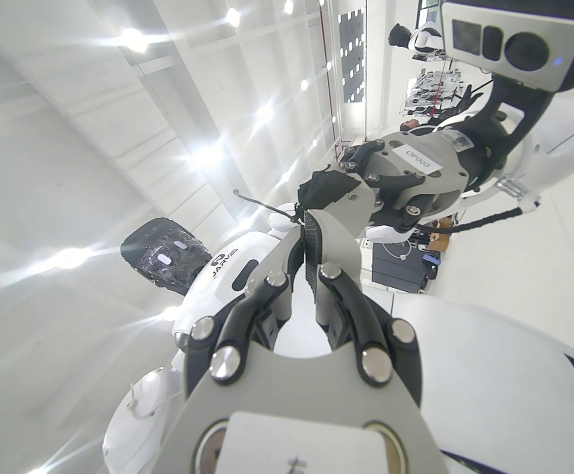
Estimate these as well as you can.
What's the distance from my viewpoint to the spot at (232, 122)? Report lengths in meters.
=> That's 4.16 meters.
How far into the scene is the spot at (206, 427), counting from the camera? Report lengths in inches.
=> Its depth is about 2 inches.
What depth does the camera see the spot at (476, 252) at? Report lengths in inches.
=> Estimated at 103 inches.
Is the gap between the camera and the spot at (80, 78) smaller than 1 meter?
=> no
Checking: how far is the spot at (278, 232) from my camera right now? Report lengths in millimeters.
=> About 569 millimeters.
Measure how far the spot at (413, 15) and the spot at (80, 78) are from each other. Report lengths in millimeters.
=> Best guess: 6428 millimeters.
